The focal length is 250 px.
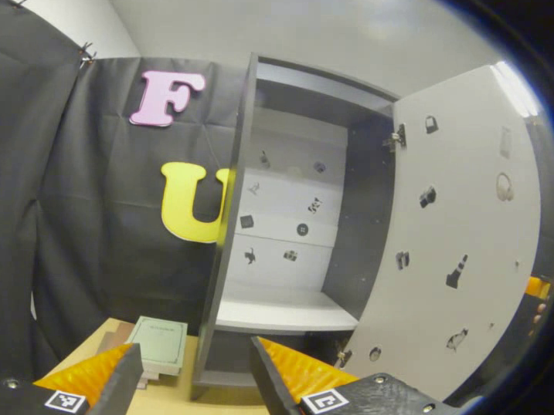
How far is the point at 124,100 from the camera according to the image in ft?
2.765

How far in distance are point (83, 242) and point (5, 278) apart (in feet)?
1.232

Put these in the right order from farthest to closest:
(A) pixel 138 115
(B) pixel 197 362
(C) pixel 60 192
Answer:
(A) pixel 138 115, (C) pixel 60 192, (B) pixel 197 362

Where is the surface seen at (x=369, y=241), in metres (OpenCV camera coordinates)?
(0.255, 0.097, 0.629)

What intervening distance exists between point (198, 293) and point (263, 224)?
407mm

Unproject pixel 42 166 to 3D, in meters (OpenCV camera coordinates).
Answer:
(-0.899, -0.217, 0.633)

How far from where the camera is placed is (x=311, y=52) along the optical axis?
6.386 ft

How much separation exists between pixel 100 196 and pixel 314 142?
832mm

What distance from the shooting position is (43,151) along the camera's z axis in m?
0.632

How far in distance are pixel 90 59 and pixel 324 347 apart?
1.773m

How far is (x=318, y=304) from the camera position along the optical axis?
0.667m

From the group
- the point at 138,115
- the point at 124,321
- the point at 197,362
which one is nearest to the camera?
the point at 197,362

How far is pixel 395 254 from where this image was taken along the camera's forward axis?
50.4 centimetres

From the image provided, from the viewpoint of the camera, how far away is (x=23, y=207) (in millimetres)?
543

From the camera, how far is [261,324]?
1.569ft

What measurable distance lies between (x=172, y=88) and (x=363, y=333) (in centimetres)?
125.5

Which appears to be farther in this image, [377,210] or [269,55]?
[377,210]

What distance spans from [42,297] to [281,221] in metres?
1.036

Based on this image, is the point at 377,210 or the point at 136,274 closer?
the point at 377,210

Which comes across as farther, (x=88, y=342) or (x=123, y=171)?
(x=123, y=171)

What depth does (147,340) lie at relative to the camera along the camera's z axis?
55.5 centimetres

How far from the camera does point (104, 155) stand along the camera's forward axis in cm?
78.6

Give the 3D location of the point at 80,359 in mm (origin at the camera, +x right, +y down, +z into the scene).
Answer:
(-555, 548, 438)
